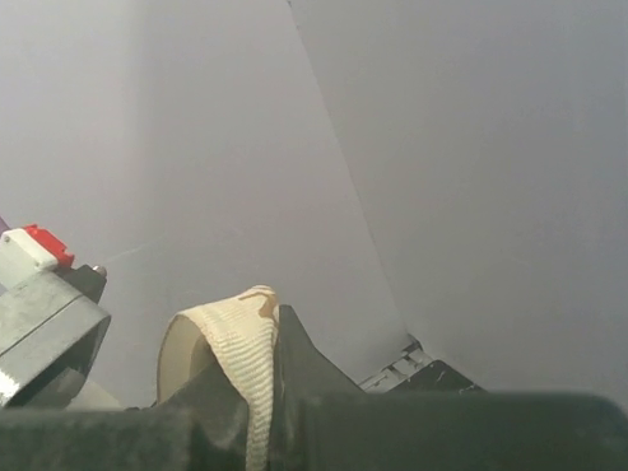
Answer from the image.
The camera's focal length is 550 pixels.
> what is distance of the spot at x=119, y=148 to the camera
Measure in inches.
The camera is 24.6 inches from the spot at x=119, y=148.
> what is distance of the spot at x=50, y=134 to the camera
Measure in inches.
The camera is 23.3 inches from the spot at x=50, y=134.
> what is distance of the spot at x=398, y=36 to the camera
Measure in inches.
The camera is 20.8 inches from the spot at x=398, y=36.
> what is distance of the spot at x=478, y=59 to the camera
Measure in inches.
The camera is 17.8 inches from the spot at x=478, y=59.
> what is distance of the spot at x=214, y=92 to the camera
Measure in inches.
The camera is 25.9 inches from the spot at x=214, y=92.
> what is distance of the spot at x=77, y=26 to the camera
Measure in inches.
The camera is 22.8 inches from the spot at x=77, y=26.
